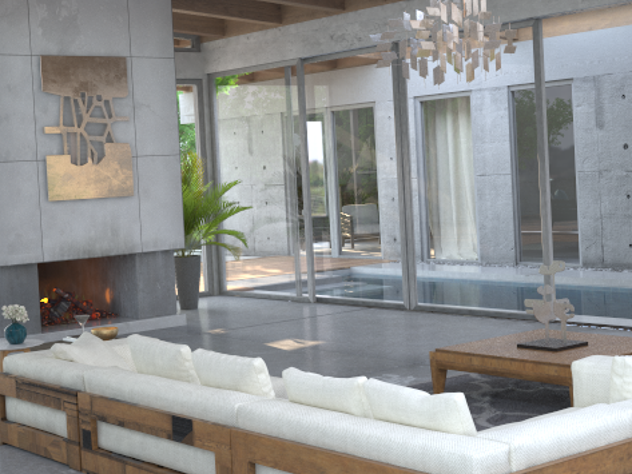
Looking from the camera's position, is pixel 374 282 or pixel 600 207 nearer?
pixel 374 282

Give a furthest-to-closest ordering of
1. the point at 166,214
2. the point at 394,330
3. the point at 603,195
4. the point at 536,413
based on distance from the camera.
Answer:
the point at 603,195 → the point at 166,214 → the point at 394,330 → the point at 536,413

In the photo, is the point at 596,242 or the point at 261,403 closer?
the point at 261,403

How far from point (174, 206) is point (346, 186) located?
6.73 feet

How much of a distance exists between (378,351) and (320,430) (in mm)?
4999

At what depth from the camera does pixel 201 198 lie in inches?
510

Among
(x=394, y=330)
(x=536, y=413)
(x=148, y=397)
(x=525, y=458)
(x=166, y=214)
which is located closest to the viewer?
(x=525, y=458)

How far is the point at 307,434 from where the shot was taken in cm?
466

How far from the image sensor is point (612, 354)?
269 inches

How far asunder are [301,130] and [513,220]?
122 inches

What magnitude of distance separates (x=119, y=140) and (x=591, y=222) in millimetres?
6864

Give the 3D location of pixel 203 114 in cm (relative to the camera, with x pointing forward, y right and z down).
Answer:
(1452, -138, -151)

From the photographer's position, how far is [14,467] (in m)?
6.25

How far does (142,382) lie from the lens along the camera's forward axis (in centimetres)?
567

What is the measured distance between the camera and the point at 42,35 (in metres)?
10.8

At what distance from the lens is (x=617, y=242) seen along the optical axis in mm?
15174

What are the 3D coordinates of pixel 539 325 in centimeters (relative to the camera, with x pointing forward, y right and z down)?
(1066, 198, 78)

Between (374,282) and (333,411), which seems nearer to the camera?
(333,411)

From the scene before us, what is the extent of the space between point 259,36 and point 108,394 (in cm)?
827

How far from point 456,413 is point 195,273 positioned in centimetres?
908

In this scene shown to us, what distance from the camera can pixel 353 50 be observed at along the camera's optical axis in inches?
491

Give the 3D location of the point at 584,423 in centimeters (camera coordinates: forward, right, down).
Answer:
(440, 98, 68)

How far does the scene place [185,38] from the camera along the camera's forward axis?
14334 millimetres
